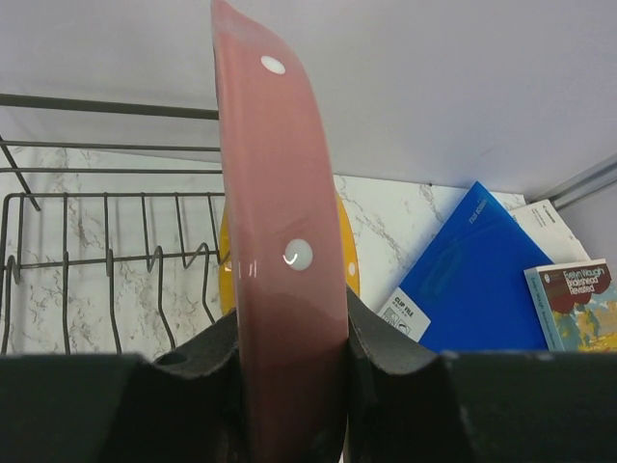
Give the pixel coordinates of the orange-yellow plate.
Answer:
[351,253]

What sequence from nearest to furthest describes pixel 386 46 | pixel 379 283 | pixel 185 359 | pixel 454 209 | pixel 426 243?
pixel 185 359 → pixel 386 46 → pixel 379 283 → pixel 426 243 → pixel 454 209

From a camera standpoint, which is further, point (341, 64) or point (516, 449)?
point (341, 64)

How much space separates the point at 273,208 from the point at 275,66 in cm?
4.1

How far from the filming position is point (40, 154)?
0.34 metres

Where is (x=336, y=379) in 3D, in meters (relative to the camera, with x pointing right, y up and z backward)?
(0.007, -0.033, -0.086)

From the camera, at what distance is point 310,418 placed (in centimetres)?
8.2

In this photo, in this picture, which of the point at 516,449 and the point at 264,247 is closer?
the point at 516,449

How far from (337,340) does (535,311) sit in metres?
0.49

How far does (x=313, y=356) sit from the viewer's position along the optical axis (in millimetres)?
82

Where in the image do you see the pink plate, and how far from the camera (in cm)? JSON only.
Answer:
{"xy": [284, 251], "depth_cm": 8.3}

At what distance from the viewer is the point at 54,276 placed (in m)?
0.31

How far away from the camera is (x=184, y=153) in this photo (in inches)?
14.94

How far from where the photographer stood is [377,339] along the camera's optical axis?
8.6cm

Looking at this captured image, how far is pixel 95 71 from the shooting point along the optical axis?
0.927 feet

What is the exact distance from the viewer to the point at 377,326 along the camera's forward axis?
9.4 centimetres

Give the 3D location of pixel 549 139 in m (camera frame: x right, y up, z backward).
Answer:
(0.297, 0.113, -0.456)

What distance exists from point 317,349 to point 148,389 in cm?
5.0

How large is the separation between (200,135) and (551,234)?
522 millimetres
